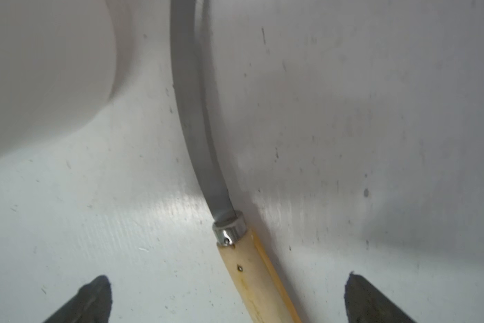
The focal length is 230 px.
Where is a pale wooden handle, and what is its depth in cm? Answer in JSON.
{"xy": [269, 306], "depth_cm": 10.9}
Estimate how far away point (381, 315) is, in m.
0.068
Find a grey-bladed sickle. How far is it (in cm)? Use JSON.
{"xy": [195, 125], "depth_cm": 11.2}
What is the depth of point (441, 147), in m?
0.093
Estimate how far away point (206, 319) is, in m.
0.142
